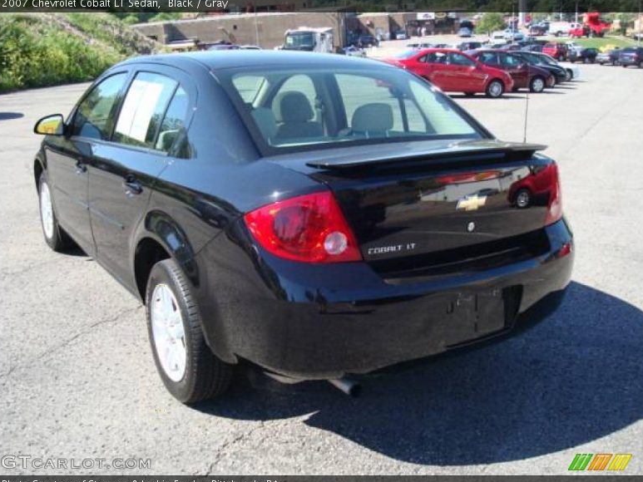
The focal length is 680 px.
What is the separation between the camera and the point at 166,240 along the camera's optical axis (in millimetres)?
3274

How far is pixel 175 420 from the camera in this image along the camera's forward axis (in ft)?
10.6

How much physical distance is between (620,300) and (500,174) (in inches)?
86.9

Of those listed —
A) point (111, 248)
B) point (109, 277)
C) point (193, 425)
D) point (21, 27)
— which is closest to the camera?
point (193, 425)

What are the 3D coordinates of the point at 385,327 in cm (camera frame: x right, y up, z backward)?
(26, -35, -273)

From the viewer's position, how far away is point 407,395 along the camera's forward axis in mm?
3485

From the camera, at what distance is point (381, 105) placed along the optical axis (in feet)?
12.7

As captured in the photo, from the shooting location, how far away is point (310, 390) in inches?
131

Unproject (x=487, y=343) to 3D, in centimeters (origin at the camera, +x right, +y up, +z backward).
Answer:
(75, -46, -305)

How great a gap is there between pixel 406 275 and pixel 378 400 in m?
0.91

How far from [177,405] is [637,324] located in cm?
292

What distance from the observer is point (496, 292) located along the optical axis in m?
3.01

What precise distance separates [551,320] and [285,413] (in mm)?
2008

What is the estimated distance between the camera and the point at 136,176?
365 cm

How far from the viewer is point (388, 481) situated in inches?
109

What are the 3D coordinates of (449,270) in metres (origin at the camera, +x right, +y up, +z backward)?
(0.55, -0.13, -2.92)

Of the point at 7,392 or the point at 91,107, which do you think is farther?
the point at 91,107

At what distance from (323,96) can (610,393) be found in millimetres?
2184

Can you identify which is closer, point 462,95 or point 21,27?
point 462,95

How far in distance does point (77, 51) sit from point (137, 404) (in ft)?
108

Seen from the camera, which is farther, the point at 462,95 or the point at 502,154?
the point at 462,95

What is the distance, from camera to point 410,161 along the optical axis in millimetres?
2892

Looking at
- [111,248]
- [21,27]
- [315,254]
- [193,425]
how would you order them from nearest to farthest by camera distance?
[315,254] < [193,425] < [111,248] < [21,27]
